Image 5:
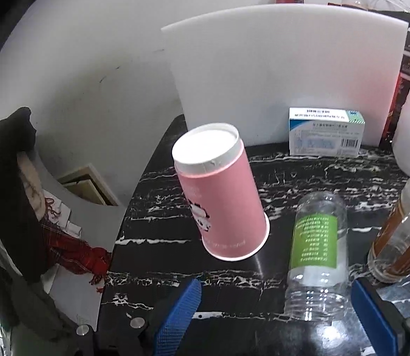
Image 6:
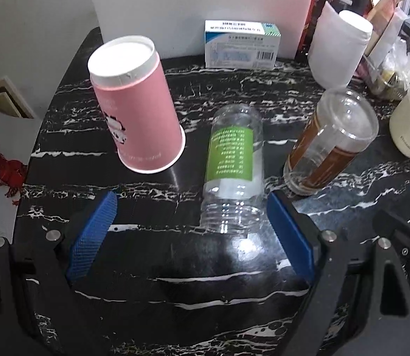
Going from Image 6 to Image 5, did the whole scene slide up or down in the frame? down
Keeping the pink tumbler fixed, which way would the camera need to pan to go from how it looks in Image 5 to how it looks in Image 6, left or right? right
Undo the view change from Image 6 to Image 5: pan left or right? right
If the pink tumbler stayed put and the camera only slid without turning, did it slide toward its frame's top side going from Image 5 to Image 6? no
